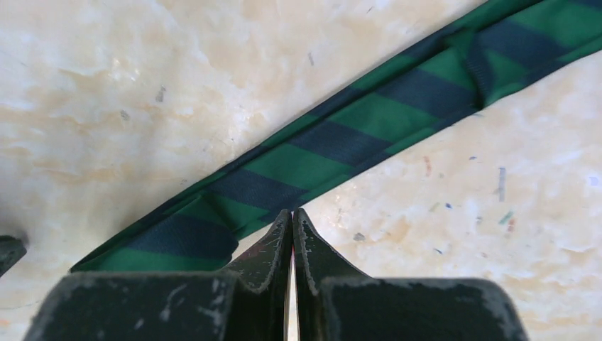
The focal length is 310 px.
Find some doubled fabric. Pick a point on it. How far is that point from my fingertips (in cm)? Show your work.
Where the fingertips would meet: pixel (293, 215), depth ≈ 14.9 cm
Doubled fabric: pixel (517, 38), depth ≈ 17.3 cm
Forward = object depth - fingertip depth = 17.3 - 14.9 = 2.4 cm
Right of the fingertips ≈ 12.7 cm
Down from the fingertips ≈ -9.7 cm
Straight-line distance = √(forward² + right² + down²) = √(2.4² + 12.7² + (-9.7)²) = 16.2 cm
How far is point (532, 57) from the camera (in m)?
0.17
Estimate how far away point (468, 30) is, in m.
0.17
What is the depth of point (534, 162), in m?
0.20
